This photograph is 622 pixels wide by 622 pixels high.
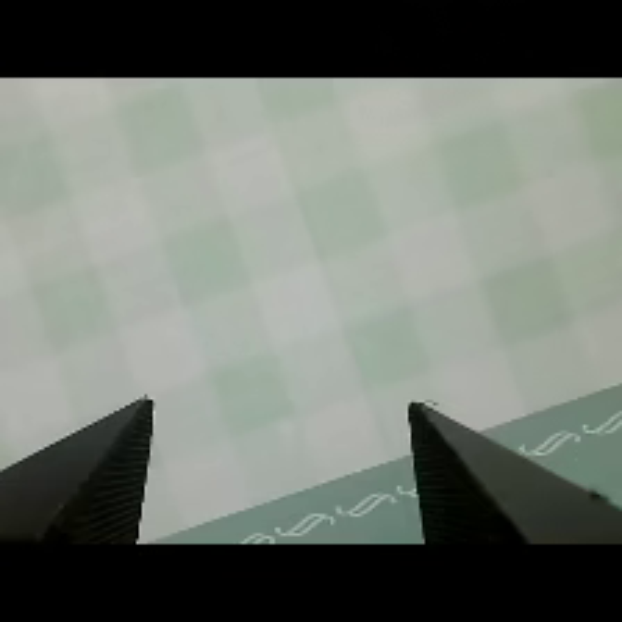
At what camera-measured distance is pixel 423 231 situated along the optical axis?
356 mm

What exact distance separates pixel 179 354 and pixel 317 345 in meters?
0.07

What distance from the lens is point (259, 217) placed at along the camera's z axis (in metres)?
0.36

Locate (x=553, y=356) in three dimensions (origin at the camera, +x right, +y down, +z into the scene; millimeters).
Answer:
(140, 19, 353)

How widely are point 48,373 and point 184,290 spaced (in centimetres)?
8.8

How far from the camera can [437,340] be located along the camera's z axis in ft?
1.17

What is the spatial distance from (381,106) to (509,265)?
10.9cm

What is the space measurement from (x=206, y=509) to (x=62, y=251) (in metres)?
0.16

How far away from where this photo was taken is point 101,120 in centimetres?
36.3

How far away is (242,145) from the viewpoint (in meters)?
0.36

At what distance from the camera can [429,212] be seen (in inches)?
14.00

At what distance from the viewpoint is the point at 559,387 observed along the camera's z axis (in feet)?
1.16

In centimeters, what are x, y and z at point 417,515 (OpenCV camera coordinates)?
(6.9, 10.3, 35.6)

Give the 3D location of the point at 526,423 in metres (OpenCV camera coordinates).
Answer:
(0.126, 0.054, 0.354)

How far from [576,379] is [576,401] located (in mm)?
12

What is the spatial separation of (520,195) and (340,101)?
4.28 inches

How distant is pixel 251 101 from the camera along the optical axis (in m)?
0.36

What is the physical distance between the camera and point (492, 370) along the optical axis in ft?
1.16
